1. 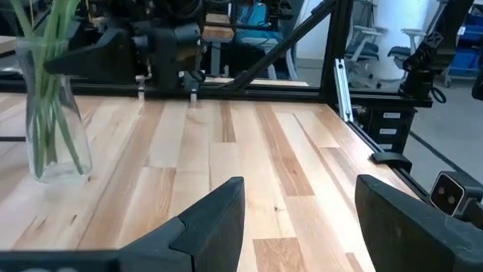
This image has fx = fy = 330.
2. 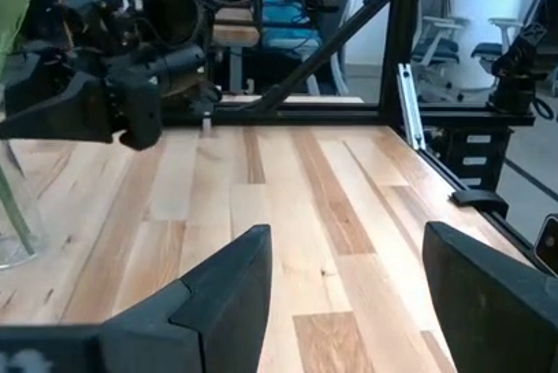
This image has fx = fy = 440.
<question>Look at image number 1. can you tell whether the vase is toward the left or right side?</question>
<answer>left</answer>
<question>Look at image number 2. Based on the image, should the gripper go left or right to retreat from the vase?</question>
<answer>right</answer>
